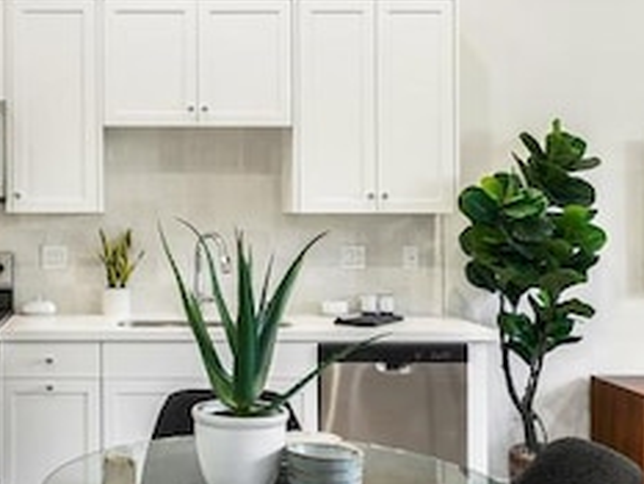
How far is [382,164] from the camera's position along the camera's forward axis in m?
4.32

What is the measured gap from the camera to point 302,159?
168 inches

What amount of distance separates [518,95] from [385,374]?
157 cm

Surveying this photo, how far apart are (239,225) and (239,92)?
2.14 ft

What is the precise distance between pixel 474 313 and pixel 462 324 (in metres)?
0.47

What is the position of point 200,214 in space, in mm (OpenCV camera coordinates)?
(-566, -126, 4539)

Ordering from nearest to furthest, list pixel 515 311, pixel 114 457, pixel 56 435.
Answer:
pixel 114 457
pixel 56 435
pixel 515 311

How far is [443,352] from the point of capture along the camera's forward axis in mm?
4024

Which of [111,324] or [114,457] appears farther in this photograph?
[111,324]

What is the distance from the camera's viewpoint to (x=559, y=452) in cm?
247

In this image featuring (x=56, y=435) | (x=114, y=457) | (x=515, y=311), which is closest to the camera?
(x=114, y=457)

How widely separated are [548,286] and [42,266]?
2228 mm

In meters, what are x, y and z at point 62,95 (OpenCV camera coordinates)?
(-1.11, -0.62, 4.15)

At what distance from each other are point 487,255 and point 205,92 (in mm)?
1374

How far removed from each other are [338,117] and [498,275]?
95 cm

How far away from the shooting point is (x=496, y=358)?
4768 mm

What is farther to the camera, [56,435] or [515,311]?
[515,311]

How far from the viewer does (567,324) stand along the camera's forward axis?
4282mm

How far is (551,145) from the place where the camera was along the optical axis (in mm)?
4309

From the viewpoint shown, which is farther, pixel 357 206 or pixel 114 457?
pixel 357 206

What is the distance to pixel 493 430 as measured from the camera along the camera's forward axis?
472 centimetres

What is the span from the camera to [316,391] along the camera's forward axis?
397cm

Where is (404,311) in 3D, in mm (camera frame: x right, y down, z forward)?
(374, 321, 4653)
